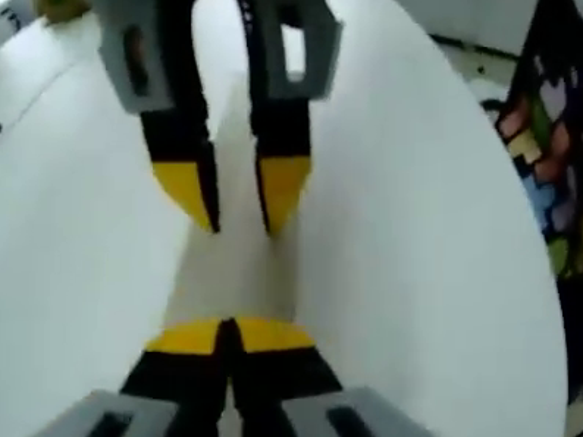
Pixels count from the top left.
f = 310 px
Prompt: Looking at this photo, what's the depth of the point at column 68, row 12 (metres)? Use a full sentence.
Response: The camera sees the point at column 68, row 12 at a depth of 0.539m.

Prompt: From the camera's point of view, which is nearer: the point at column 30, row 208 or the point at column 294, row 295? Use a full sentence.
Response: Of the point at column 30, row 208 and the point at column 294, row 295, the one in front from the camera's view is the point at column 294, row 295.

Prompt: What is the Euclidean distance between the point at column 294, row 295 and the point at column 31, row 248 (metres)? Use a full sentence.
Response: The point at column 294, row 295 and the point at column 31, row 248 sit about 0.193m from each other.

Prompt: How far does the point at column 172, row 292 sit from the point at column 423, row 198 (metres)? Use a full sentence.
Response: Between the point at column 423, row 198 and the point at column 172, row 292, the distance is 0.174m.

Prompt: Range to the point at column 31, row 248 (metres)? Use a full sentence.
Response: From where the picture was taken, the point at column 31, row 248 is about 0.169m away.

